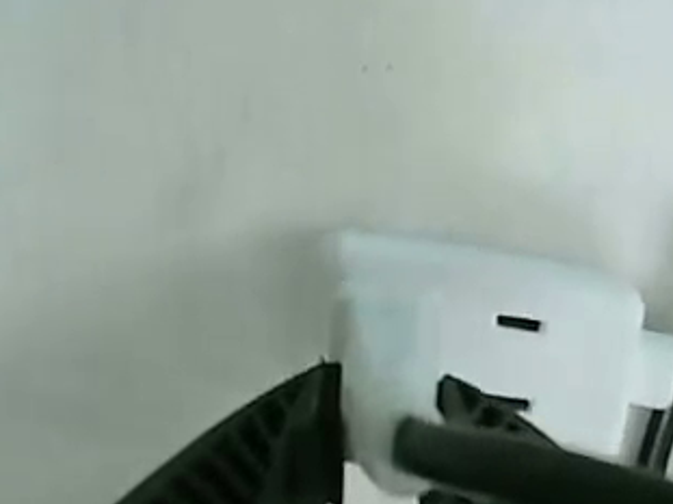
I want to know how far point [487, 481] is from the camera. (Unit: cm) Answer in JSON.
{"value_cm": 9.9}
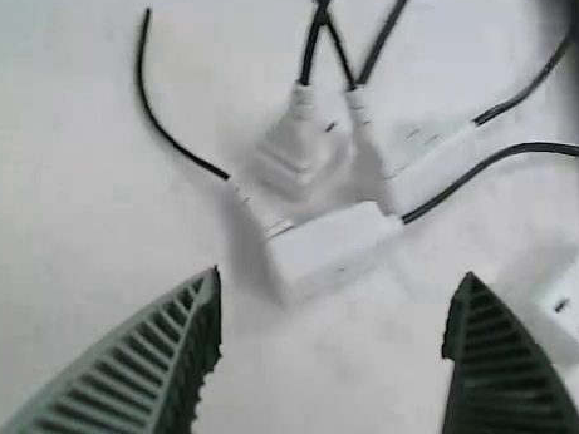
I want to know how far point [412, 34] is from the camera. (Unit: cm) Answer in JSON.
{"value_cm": 30.3}
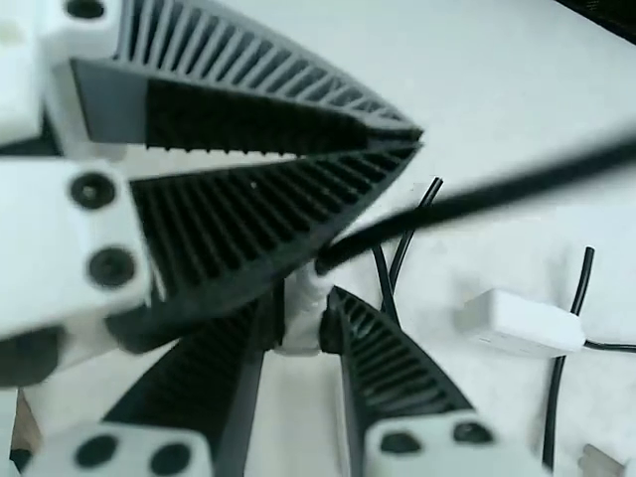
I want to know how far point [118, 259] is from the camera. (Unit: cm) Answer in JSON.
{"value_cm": 6.0}
